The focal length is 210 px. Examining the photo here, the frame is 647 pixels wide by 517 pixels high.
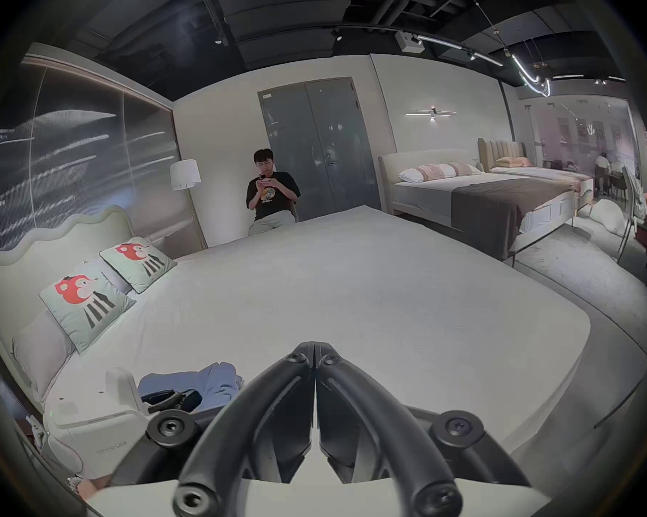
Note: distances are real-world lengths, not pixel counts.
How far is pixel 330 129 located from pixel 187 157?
7.242 feet

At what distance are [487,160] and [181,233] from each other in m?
5.33

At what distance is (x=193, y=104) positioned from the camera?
7.014 feet

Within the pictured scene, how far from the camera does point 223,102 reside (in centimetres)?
223.2

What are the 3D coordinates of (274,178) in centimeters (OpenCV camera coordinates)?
(-45.1, -73.1, 175.9)

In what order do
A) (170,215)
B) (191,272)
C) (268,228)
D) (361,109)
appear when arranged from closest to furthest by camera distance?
(191,272) < (268,228) < (170,215) < (361,109)

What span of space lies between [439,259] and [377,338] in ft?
1.10

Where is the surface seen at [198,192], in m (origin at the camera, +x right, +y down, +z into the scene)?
(-1.869, -0.981, 2.614)

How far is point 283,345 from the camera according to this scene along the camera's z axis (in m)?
0.37

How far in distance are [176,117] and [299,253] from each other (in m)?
3.37

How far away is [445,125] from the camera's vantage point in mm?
2729

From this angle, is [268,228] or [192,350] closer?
[192,350]

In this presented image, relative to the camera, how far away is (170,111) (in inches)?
80.32

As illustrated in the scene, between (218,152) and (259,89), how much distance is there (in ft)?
3.74

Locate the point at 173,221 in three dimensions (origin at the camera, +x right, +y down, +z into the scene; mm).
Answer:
(-1851, -453, 2073)

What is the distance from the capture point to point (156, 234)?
1.70 metres

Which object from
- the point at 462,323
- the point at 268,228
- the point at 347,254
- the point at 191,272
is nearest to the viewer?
the point at 462,323

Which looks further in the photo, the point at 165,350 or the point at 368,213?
the point at 368,213

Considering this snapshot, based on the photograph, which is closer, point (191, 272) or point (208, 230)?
point (191, 272)

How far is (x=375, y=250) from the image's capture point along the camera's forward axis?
2.271 feet

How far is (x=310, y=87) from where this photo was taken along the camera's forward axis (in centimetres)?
234.6

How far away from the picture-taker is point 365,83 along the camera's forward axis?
2.40 metres

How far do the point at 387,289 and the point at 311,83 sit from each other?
129.08 inches
